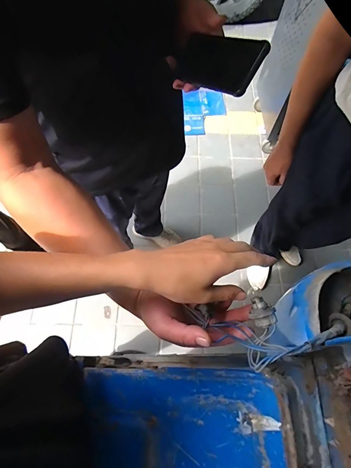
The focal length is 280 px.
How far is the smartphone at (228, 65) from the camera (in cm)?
43.9
